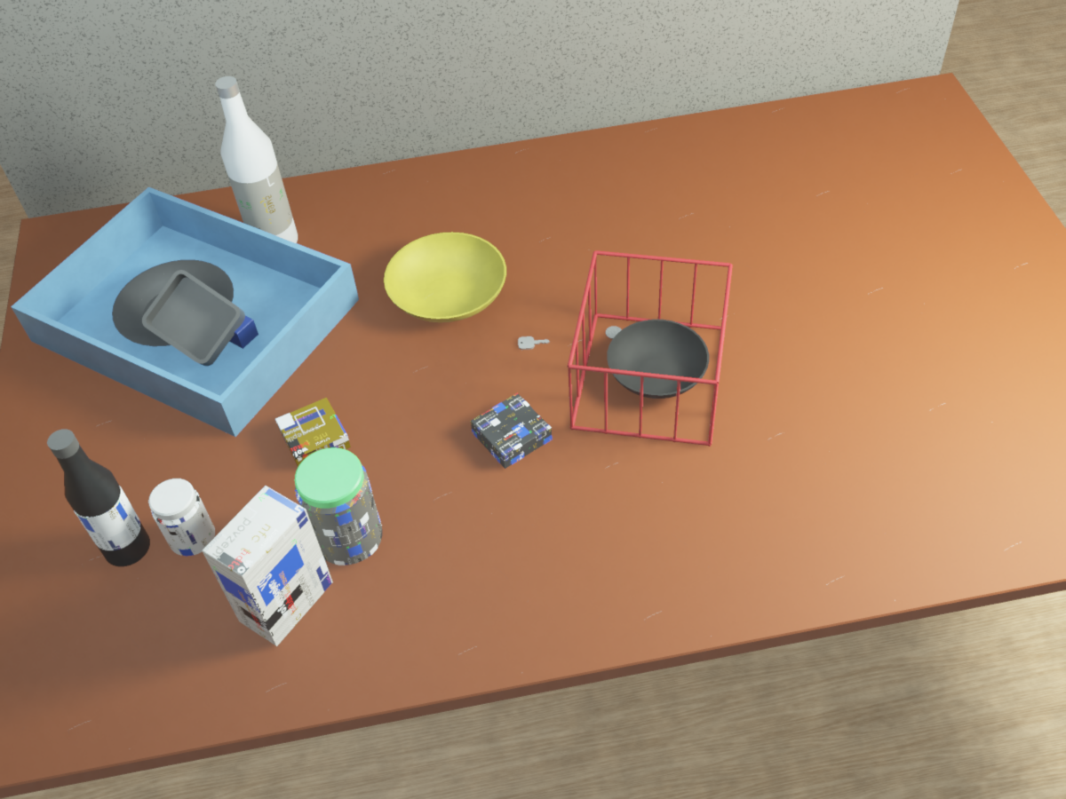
which farther the jar at (338, 505) vs the tray at (193, 318) ... The tray.
the surface at (186, 339) rearward offset from the bottle at (99, 502) ... 31 centimetres.
straight-line distance the tray at (193, 318) to the surface at (1063, 201) ... 240 centimetres.
deeper object, the box at (269, 565) vs the surface at (1063, 201) ... The surface at (1063, 201).
measured depth of the surface at (290, 525) ... 128 centimetres.
distance to the surface at (759, 664) minus distance to the surface at (182, 407) ... 64 centimetres.
the surface at (677, 345) distance from viewpoint ... 163 centimetres.
